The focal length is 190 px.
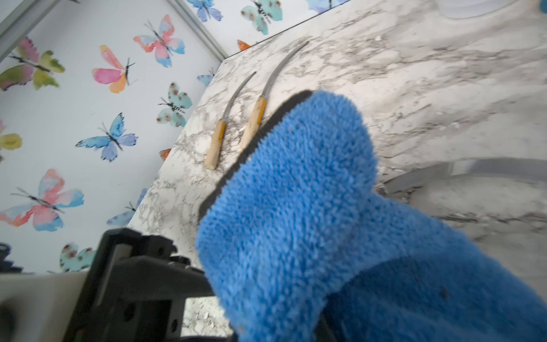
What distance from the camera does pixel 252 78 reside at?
51.7 centimetres

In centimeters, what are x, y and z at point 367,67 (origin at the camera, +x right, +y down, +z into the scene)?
(14.3, -14.8, 29.5)

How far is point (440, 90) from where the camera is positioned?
21.6 centimetres

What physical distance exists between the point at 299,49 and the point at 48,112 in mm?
651

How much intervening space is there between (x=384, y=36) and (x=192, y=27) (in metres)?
0.67

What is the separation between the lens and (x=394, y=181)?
20.2 cm

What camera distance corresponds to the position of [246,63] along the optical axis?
0.59 metres

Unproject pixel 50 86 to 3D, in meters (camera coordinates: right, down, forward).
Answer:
(-0.571, -0.198, 0.485)

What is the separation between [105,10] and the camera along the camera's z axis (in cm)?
53.6

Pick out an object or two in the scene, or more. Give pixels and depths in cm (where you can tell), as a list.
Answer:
- grey blade (429,174): 18.7 cm
- rag (295,213)

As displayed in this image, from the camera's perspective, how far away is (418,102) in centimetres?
22.4

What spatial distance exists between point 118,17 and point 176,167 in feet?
1.46

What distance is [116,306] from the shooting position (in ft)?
0.33

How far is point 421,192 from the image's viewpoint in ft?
0.60

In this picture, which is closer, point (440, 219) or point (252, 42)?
point (440, 219)

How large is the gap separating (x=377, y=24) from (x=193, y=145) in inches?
19.53

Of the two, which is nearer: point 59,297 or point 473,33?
point 59,297

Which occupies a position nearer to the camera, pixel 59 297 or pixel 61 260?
pixel 59 297
